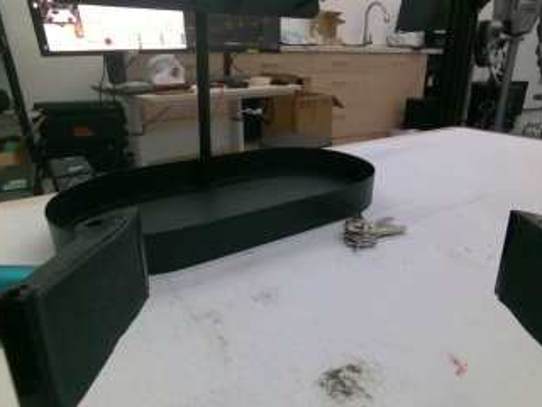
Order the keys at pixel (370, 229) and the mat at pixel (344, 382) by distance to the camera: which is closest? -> Looking at the keys at pixel (370, 229) and the mat at pixel (344, 382), the camera sits closer to the mat.
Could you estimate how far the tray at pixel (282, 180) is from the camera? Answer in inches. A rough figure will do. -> From where the picture was taken, the tray at pixel (282, 180) is about 16 inches away.
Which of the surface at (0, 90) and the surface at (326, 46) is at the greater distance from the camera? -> Depth comparison of the surface at (0, 90) and the surface at (326, 46): the farther is the surface at (326, 46).
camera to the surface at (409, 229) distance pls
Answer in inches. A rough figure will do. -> The range from the camera to the surface at (409, 229) is 12 inches.
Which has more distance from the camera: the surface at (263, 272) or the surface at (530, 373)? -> Between the surface at (530, 373) and the surface at (263, 272), the object deeper in the scene is the surface at (263, 272).
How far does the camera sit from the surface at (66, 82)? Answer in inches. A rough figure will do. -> The depth of the surface at (66, 82) is 107 inches.
